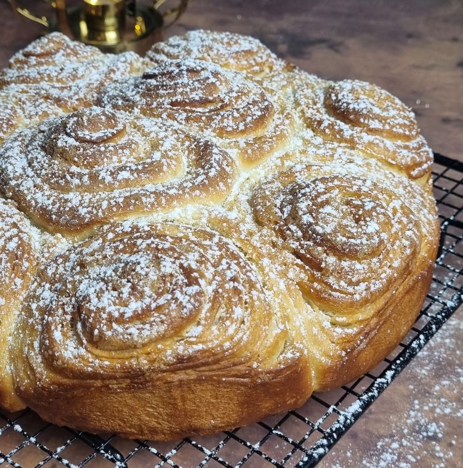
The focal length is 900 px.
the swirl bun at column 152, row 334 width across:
10.5 centimetres
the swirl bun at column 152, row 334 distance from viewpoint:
31.8 centimetres
